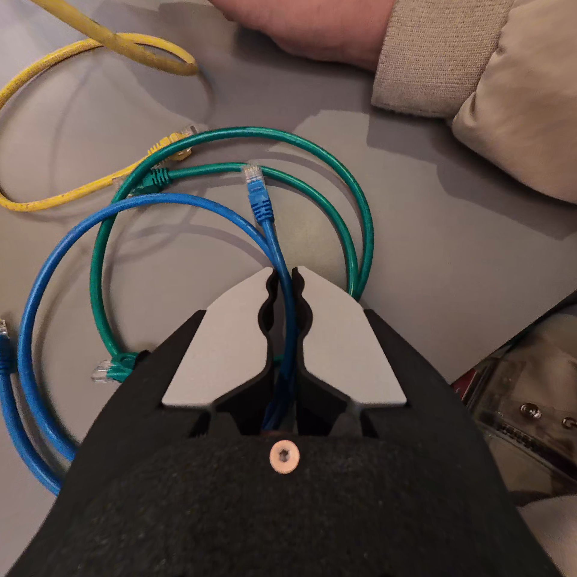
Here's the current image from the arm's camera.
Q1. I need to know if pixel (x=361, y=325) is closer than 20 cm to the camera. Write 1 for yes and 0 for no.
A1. 1

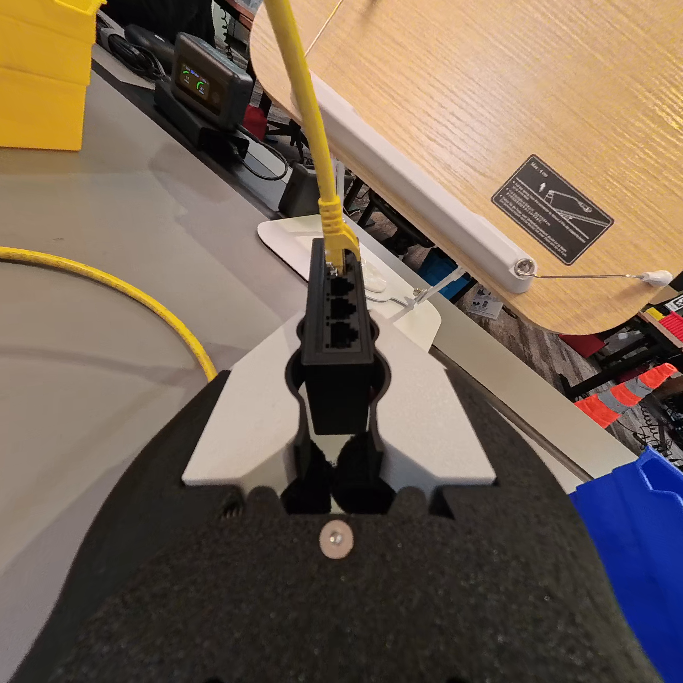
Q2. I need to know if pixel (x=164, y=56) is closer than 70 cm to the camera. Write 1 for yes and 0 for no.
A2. 1

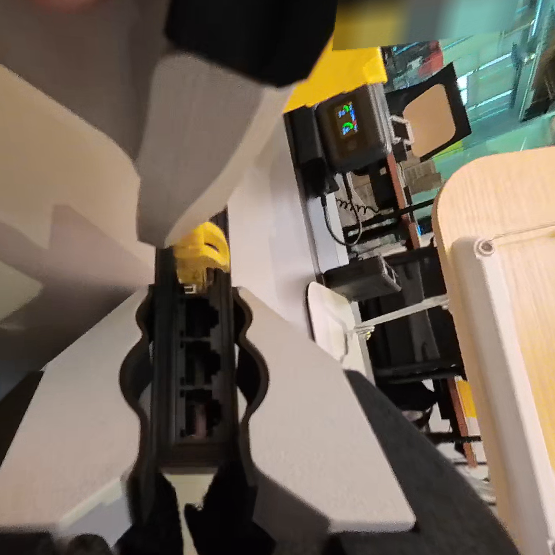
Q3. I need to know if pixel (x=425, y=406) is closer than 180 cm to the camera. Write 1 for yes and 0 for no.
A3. 0

